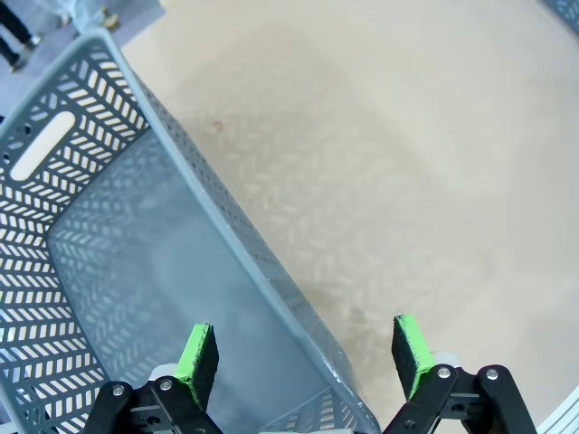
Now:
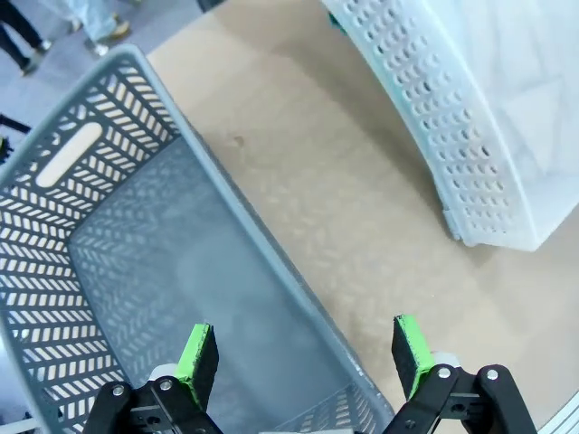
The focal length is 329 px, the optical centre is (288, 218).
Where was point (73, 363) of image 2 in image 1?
[51, 363]
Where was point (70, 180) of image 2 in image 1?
[45, 172]
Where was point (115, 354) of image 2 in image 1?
[95, 352]
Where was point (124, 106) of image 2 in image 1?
[97, 93]
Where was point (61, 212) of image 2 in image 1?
[38, 205]
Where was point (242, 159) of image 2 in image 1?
[221, 145]
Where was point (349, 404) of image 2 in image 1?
[334, 406]
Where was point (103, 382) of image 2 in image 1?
[83, 382]
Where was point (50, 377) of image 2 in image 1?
[26, 377]
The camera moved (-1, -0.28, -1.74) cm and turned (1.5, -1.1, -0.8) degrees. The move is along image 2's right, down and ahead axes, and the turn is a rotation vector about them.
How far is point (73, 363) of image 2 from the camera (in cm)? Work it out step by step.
Match in image 1: (51, 363)
Lens distortion: too large to triangulate
Depth ≈ 22.1 cm
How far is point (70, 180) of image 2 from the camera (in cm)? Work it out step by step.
Match in image 1: (45, 172)
Lens distortion: too large to triangulate
Depth ≈ 25.8 cm
